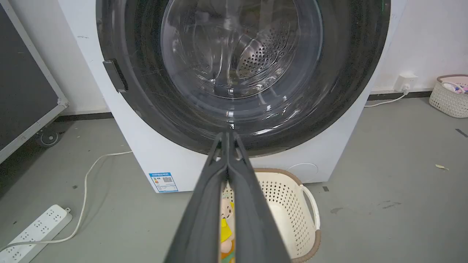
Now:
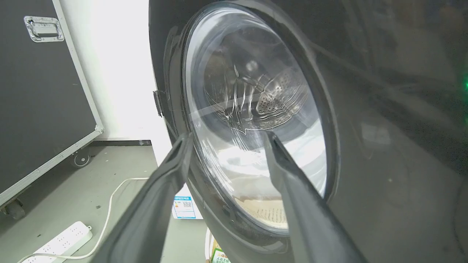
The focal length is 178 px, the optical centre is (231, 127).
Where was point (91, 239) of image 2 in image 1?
[71, 221]
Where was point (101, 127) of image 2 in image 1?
[65, 101]
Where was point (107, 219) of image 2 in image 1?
[85, 199]
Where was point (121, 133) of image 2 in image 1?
[89, 105]
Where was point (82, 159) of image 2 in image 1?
[50, 137]
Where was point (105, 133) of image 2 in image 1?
[71, 106]
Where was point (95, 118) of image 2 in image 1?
[55, 91]
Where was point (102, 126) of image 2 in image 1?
[66, 100]
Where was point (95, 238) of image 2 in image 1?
[75, 220]
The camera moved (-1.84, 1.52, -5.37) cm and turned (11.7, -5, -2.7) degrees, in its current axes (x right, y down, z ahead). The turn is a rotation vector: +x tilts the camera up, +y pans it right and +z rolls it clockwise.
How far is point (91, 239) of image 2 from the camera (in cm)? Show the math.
In image 1: (71, 221)
Lens distortion: too large to triangulate
Depth by eye ≈ 62.3 cm
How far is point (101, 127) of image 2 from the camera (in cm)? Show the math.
In image 1: (65, 101)
Lens distortion: too large to triangulate
Depth by eye ≈ 108.5 cm
